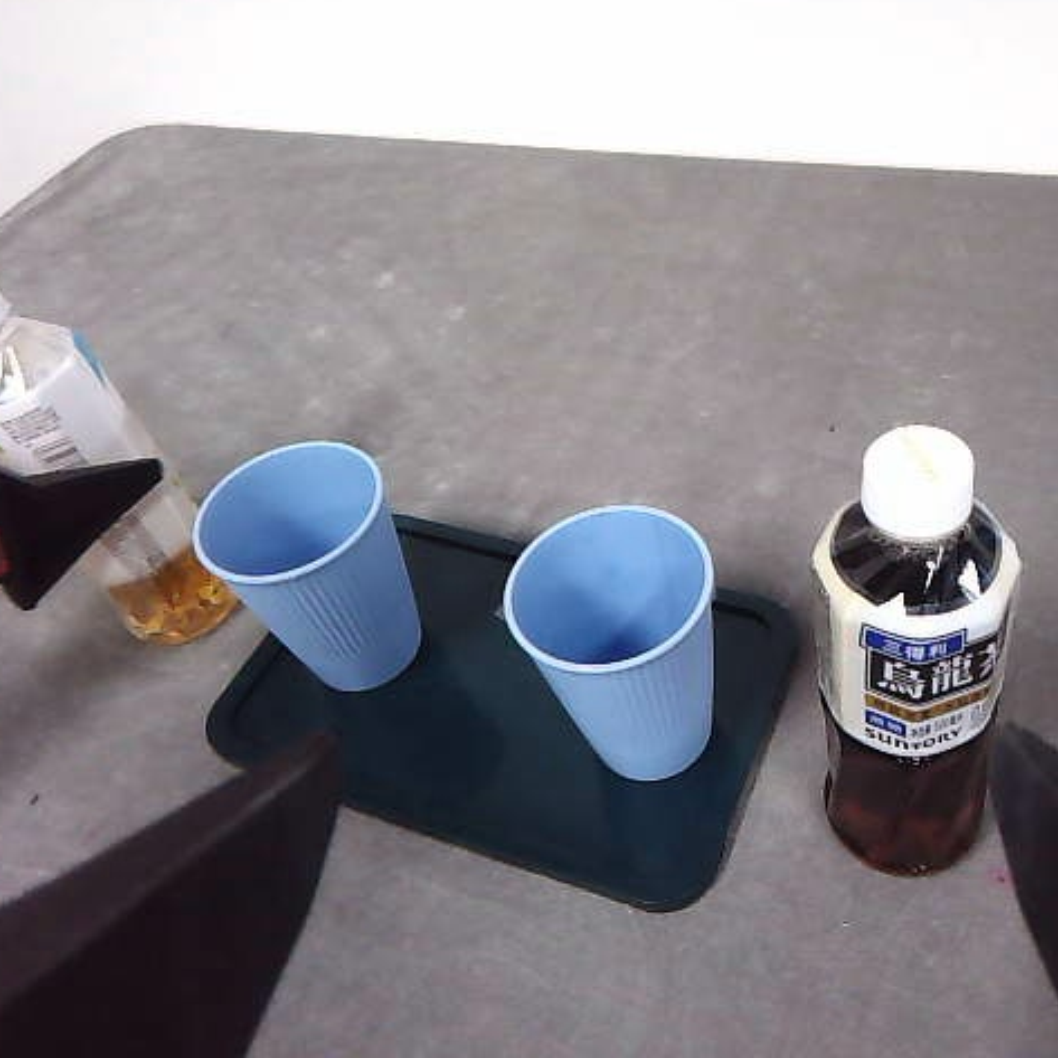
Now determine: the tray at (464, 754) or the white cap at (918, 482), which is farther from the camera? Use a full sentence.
Comparing the tray at (464, 754) with the white cap at (918, 482), the object at greater depth is the tray.
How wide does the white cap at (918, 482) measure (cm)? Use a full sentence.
The real width of the white cap at (918, 482) is roughly 3.0 centimetres.
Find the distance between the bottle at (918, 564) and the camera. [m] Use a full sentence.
The z-distance from the camera to the bottle at (918, 564) is 0.289 metres.
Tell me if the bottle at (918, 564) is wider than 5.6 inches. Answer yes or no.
No
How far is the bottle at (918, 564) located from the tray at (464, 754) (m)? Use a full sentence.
The distance separating the bottle at (918, 564) and the tray at (464, 754) is roughly 0.264 metres.
